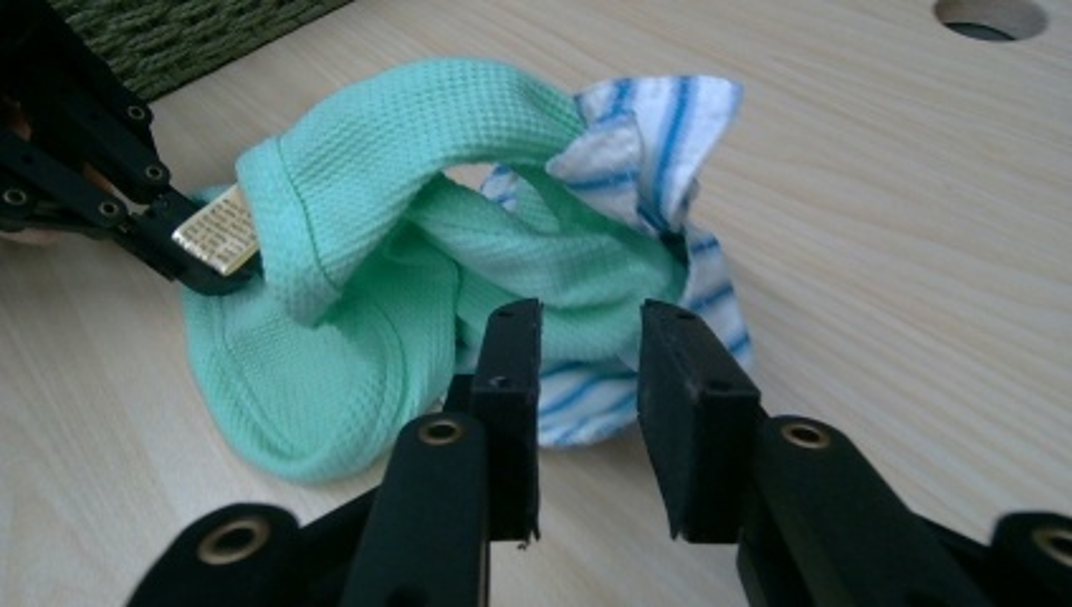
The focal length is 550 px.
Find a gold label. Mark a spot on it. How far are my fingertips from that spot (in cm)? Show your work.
Where the fingertips would meet: at (578, 335), depth ≈ 11.2 cm
Gold label: at (218, 233), depth ≈ 20.5 cm
Forward = object depth - fingertip depth = 20.5 - 11.2 = 9.3 cm
Right of the fingertips ≈ -12.7 cm
Down from the fingertips ≈ -3.2 cm
Total distance = sqrt(forward^2 + right^2 + down^2) = sqrt(9.3^2 + (-12.7)^2 + (-3.2)^2) = 16.1 cm
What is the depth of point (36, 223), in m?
0.182
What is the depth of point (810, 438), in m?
0.067
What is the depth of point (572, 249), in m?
0.149
